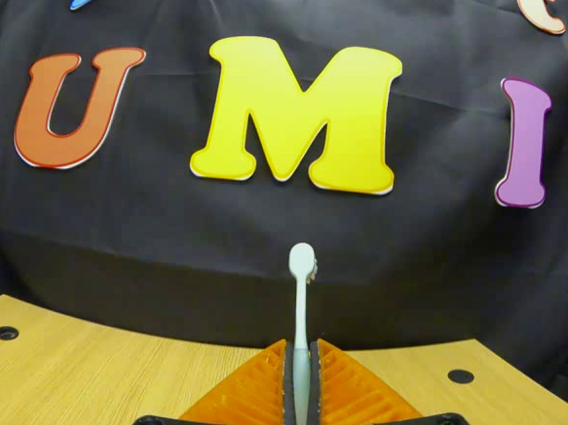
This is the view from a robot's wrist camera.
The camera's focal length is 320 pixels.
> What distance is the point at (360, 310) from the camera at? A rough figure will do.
About 539 mm.
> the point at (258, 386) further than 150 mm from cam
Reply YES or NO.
NO.
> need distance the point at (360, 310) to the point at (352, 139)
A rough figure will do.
About 351 mm.
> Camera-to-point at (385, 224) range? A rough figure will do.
About 521 mm.
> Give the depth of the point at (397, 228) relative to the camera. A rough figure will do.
About 522 mm.
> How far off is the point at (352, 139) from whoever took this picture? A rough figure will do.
About 506 mm.
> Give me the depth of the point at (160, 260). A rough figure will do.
About 509 mm.
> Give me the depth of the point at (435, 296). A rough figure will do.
About 540 mm.
